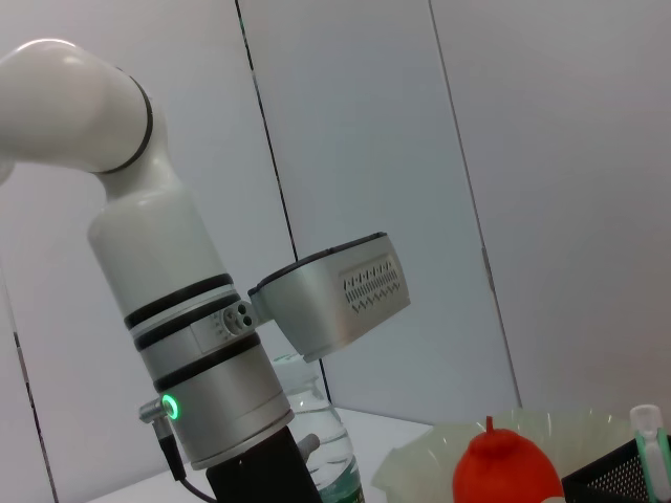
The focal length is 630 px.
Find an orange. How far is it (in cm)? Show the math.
Location: (502, 472)
Edge pixels: (459, 459), (549, 459)
Size in pixels = 549 − 459 = 90 px
Actual size ≈ 7.0 cm
Distance from the camera = focal length × actual size / size in pixels = 630 × 7.0 / 90 = 49.0 cm
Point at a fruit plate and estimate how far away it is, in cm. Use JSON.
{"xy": [419, 465], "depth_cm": 56.3}
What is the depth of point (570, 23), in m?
0.533
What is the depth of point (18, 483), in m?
0.804
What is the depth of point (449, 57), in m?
0.655
